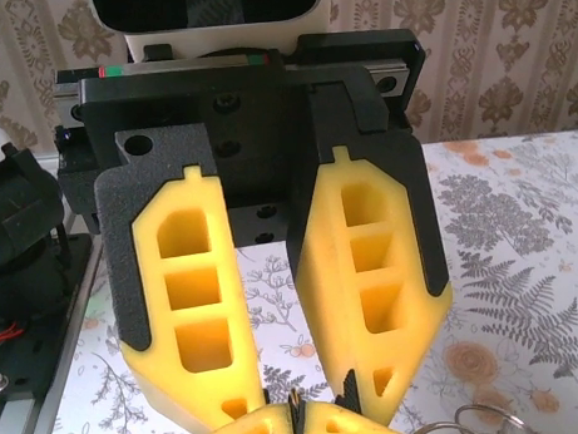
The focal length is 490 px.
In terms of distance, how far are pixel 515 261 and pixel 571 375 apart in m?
0.133

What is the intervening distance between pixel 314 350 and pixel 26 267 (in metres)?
0.243

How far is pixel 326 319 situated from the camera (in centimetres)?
12.3

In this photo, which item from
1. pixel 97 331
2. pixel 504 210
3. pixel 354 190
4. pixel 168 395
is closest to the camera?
pixel 168 395

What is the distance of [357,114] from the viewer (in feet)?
0.394

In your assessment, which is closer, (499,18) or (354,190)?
(354,190)

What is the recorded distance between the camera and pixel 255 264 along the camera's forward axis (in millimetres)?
486

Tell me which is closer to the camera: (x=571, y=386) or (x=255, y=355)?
(x=255, y=355)

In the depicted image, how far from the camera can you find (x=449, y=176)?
1.967 ft

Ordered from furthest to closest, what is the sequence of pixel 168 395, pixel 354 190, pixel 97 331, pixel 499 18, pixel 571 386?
1. pixel 499 18
2. pixel 97 331
3. pixel 571 386
4. pixel 354 190
5. pixel 168 395

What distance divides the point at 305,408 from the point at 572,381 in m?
0.360

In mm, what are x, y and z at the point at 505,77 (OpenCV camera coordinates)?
(316, -203, 719)

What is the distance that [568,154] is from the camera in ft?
2.081

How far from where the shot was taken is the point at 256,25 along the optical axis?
128mm

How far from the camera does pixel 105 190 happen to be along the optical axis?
0.104 metres

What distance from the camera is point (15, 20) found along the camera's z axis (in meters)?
0.599

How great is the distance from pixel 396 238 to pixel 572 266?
17.00 inches

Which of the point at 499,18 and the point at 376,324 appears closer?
the point at 376,324

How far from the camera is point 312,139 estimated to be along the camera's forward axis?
0.390ft

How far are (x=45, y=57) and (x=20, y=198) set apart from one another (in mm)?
339

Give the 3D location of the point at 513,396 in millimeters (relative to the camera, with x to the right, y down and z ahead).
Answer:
(166, 133, 352)

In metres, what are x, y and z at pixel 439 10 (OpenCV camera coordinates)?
(0.198, -0.271, 0.655)

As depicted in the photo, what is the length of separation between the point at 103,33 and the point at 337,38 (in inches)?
22.40
